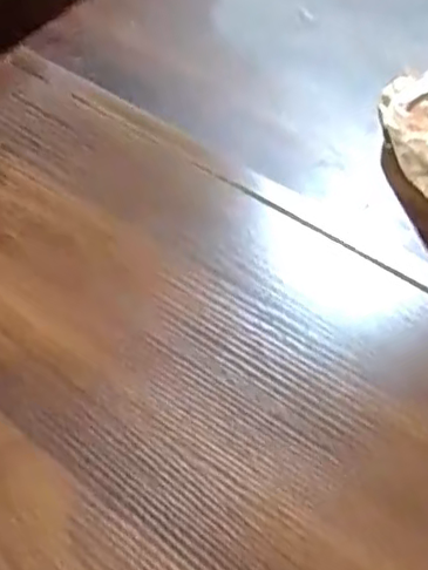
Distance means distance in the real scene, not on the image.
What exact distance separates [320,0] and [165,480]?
487 mm

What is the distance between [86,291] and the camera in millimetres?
456

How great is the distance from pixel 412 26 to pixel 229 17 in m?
0.168

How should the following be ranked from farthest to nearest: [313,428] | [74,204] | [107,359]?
[74,204]
[107,359]
[313,428]

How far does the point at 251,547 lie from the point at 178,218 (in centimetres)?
22.3

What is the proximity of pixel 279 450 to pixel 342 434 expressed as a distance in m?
0.036

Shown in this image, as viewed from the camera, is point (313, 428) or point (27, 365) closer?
point (313, 428)

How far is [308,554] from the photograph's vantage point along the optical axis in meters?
0.345

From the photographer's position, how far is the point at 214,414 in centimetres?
39.1

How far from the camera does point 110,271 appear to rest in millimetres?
463

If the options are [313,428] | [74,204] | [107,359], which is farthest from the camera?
[74,204]

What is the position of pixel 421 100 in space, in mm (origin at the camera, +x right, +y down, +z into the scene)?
(155, -137, 537)

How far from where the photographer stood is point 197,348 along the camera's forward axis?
1.353ft

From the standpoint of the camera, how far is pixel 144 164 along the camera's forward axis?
505 millimetres

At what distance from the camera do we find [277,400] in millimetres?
394

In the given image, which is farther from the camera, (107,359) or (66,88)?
(66,88)

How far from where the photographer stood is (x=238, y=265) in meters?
0.465

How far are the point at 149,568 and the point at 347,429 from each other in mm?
126

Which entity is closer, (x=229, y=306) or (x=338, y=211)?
(x=229, y=306)

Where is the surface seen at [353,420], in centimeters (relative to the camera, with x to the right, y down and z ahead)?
(7.6, 7.4, 38.5)

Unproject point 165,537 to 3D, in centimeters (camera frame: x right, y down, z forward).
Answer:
(-2.4, 12.9, 35.8)

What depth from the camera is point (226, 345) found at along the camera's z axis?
413 millimetres

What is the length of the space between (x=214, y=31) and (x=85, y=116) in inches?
8.13
